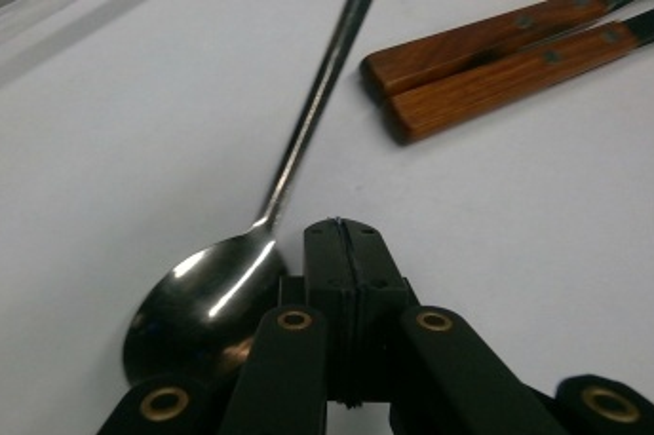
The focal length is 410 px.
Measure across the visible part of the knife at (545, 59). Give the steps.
True size ≈ 1.4 cm
Opposite edges: (540, 45), (554, 83)
Size in the image = √((554 - 540)² + (83 - 45)²) = 40 px
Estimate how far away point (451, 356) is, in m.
0.062
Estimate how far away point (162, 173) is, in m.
0.126
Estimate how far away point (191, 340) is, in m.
0.086
